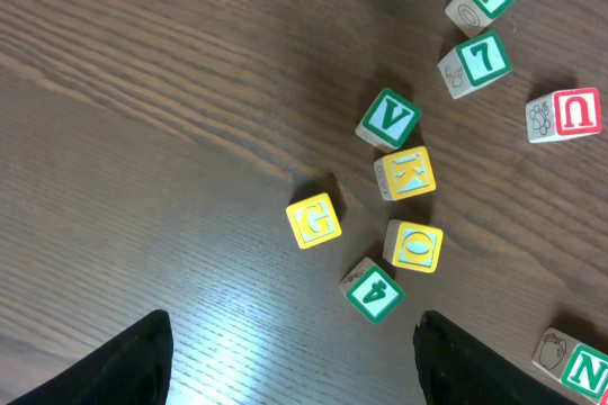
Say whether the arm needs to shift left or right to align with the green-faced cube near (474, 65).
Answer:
right
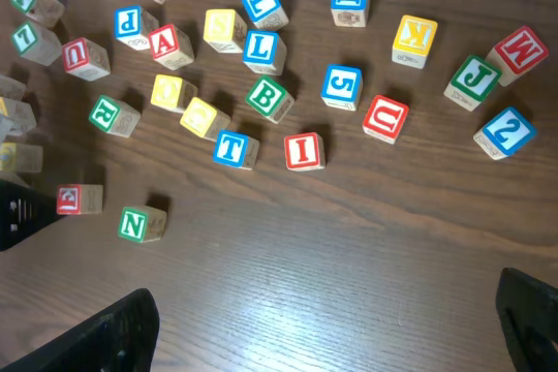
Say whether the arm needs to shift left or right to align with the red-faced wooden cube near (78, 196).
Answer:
left
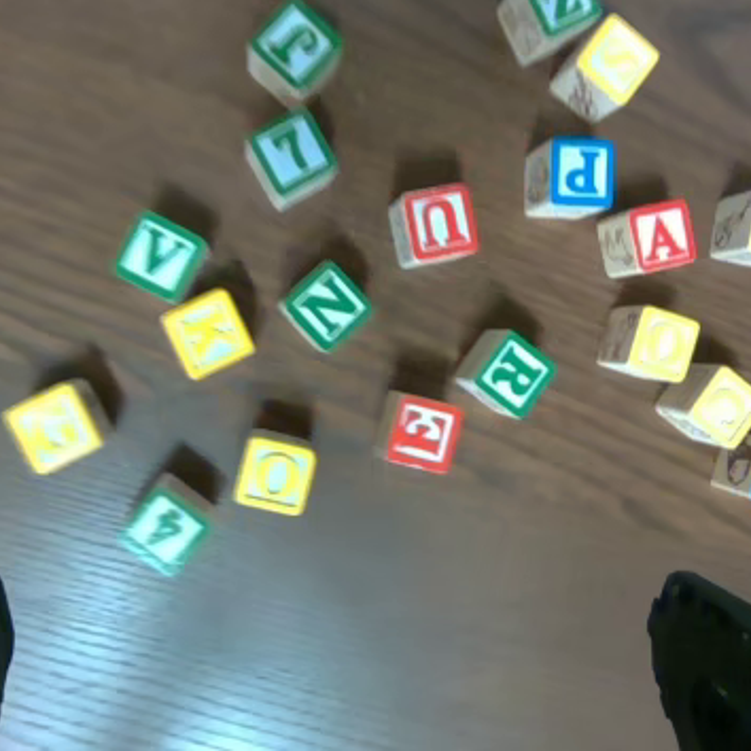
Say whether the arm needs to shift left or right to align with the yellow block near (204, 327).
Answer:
left
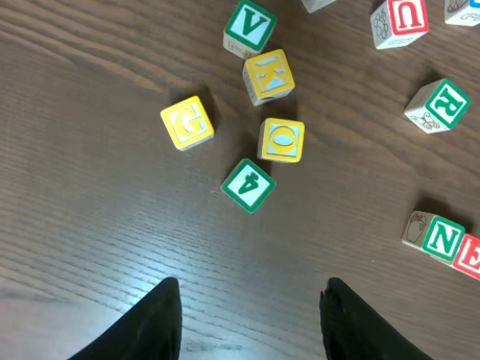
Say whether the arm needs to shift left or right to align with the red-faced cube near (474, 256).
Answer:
right
